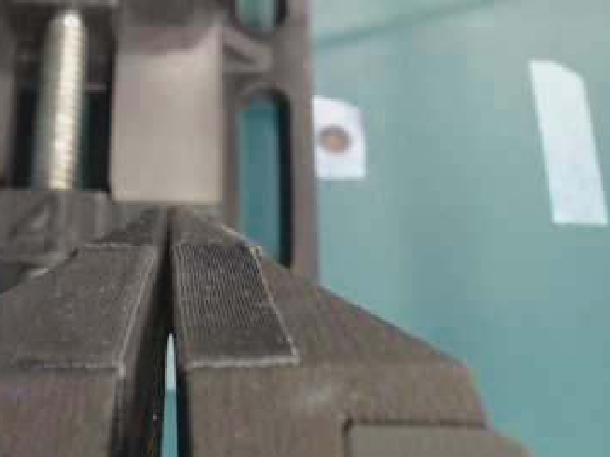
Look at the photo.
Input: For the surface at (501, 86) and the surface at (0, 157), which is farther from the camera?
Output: the surface at (501, 86)
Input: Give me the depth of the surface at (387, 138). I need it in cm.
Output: 36.1 centimetres
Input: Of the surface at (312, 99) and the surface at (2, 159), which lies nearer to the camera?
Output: the surface at (2, 159)
